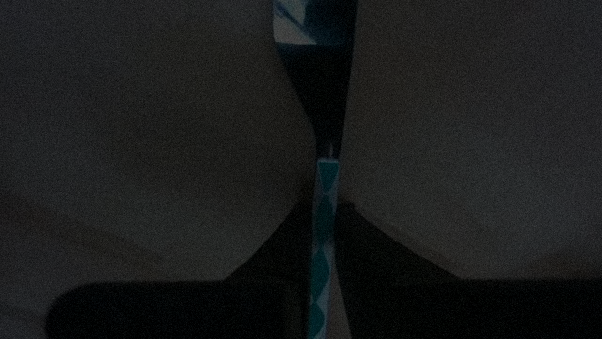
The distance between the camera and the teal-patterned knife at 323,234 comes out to 0.101 m.
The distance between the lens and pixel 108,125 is 0.085 m.
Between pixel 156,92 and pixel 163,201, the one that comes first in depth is pixel 156,92.
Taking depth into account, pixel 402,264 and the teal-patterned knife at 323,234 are 0.038 m apart.
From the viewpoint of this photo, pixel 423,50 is 0.069 m away.
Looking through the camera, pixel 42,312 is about 0.157 m away.
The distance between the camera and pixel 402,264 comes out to 0.065 m.
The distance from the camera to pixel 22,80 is 0.077 m.
